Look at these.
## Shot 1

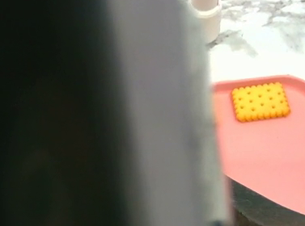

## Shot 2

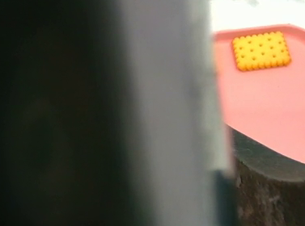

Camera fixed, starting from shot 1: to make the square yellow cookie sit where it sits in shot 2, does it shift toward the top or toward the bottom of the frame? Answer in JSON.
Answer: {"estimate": "toward the top"}
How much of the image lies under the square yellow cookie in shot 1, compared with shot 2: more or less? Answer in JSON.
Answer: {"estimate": "less"}
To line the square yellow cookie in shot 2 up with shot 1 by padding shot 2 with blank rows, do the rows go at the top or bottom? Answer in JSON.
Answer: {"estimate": "top"}
